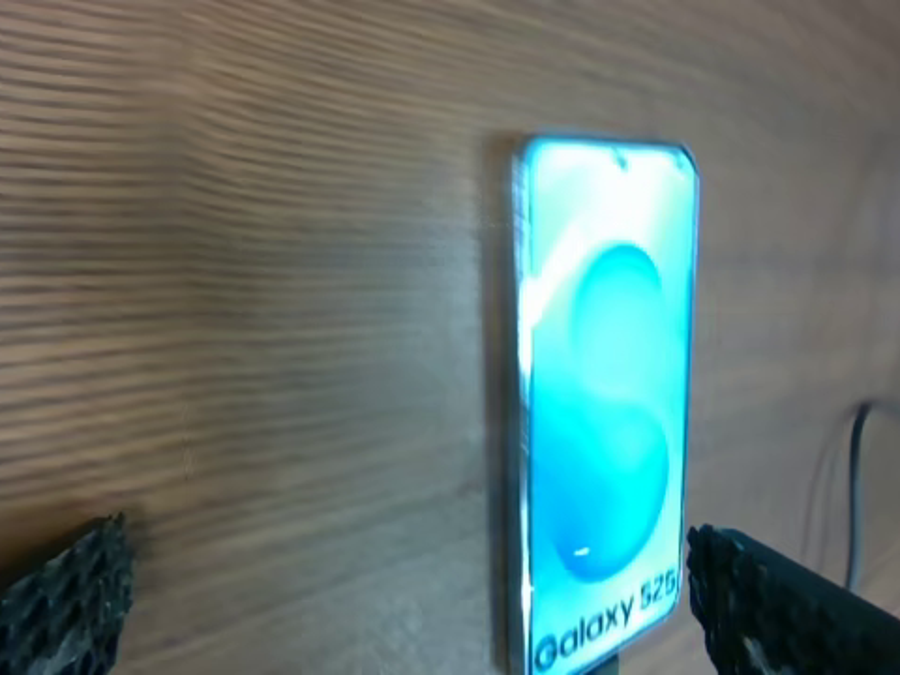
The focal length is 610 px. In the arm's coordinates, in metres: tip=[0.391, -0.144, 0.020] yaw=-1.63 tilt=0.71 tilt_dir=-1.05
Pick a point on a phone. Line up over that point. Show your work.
Phone: pixel (602, 190)
Going straight down, the gripper lands at: (318, 492)
Offset right in the image ≈ 0.074 m
Offset up in the image ≈ 0.067 m
Image right, in the arm's axes = (cos(yaw), sin(yaw)) = (cos(-1.63), sin(-1.63)) = (-0.059, -0.998)
Image up, in the arm's axes = (-sin(yaw), cos(yaw)) = (0.998, -0.059)
Move = offset right × image right + offset up × image up = 0.074 × (-0.059, -0.998) + 0.067 × (0.998, -0.059) = (0.063, -0.078) m
Target = tip + move = (0.391, -0.144) + (0.063, -0.078) = (0.454, -0.222) m
Length of the move = √(0.063² + (-0.078)²) = 0.100 m
Lined up before moving (within 0.02 m)? 0.100 ≥ 0.02, so no
